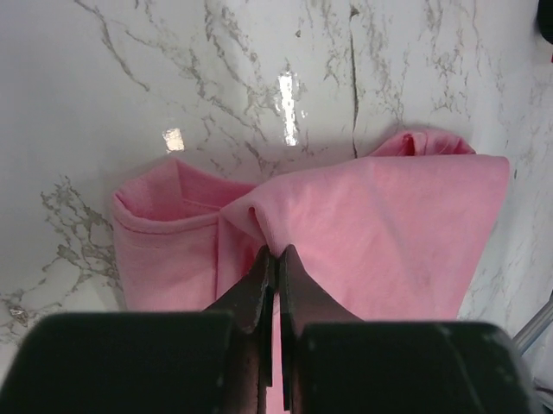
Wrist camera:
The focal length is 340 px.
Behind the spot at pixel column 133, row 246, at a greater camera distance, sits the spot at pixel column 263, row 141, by 36 millimetres.
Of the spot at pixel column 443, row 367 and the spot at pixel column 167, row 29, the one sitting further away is the spot at pixel column 167, row 29.
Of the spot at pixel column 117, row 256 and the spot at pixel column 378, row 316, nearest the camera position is the spot at pixel column 117, row 256.
